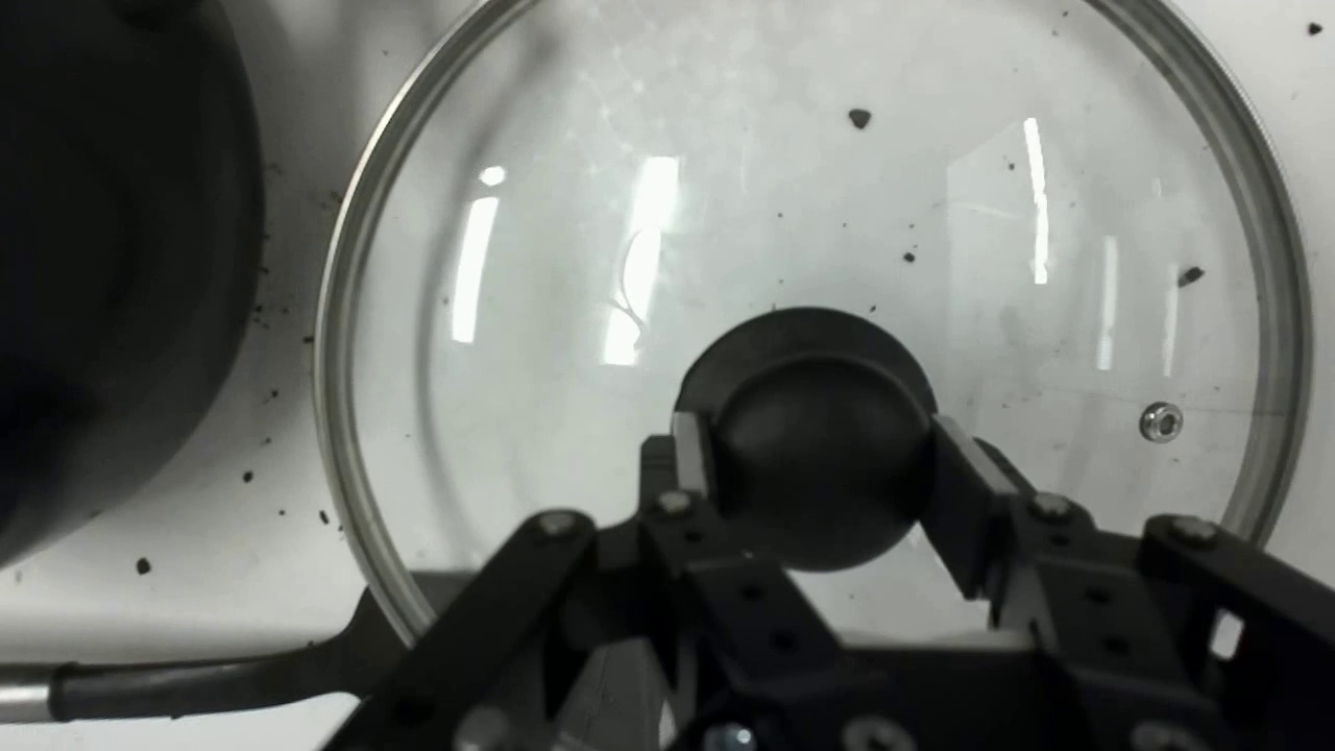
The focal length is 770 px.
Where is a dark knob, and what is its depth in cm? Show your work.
Position in the image: (821, 460)
Edges: (766, 315), (874, 558)
Apparent size = √((874 - 766)² + (558 - 315)²) = 266 px
Actual size ≈ 5.8 cm
Depth = focal length · actual size / apparent size = 770 · 5.8 / 266 = 16.8 cm
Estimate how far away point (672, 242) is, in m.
0.23
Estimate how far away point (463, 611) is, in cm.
9.9
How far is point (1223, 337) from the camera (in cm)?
21.1
